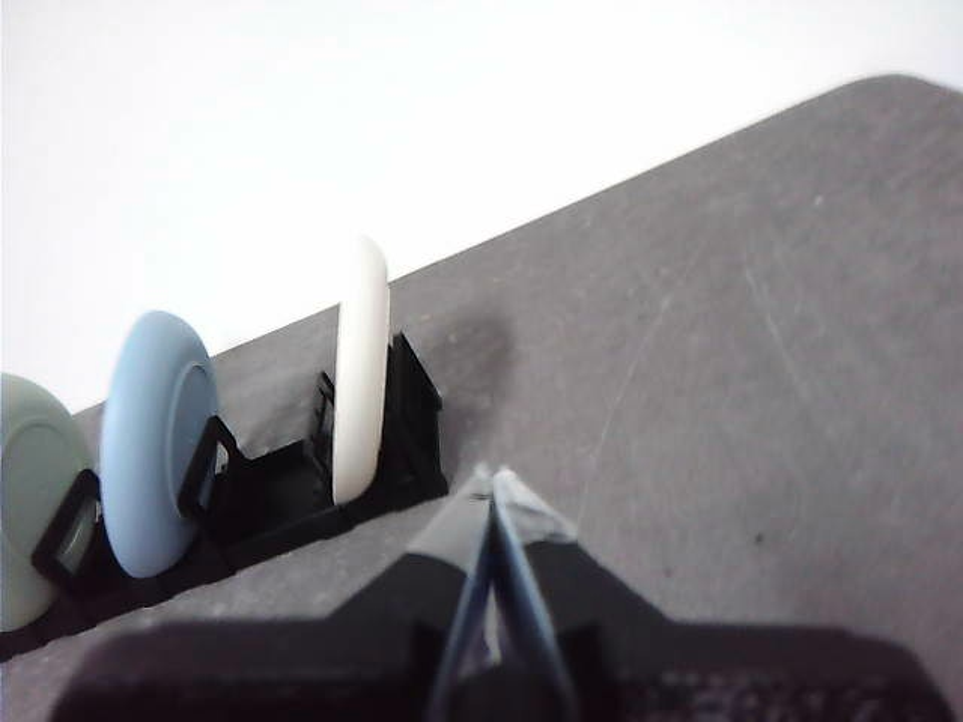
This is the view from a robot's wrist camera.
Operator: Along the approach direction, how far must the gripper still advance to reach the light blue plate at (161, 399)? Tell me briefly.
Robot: 297 millimeters more.
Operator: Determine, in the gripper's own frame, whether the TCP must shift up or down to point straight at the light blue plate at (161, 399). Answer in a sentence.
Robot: You'd move down.
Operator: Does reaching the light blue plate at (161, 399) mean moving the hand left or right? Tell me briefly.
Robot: The light blue plate at (161, 399)? left.
